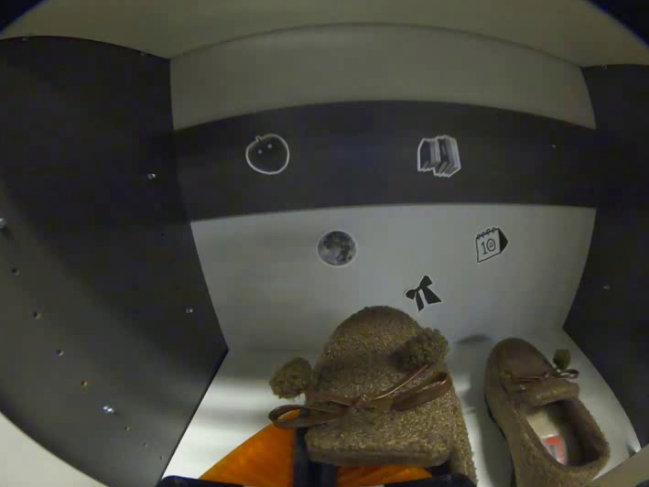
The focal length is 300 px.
Operator: What's the depth of the surface at (x=510, y=388) in this frame? (in cm)
Robot: 18.2
Operator: please estimate depth for the surface at (x=73, y=186)
(in cm)
Robot: 13.8
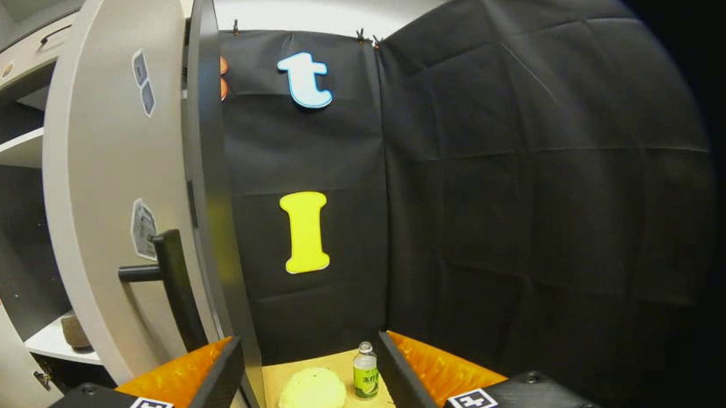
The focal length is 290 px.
Operator: What's the depth of the surface at (x=242, y=227) in this frame? (in cm)
Robot: 86.1
Operator: please estimate depth for the small green-labelled bottle at pixel (x=363, y=372)
(in cm)
Robot: 55.1
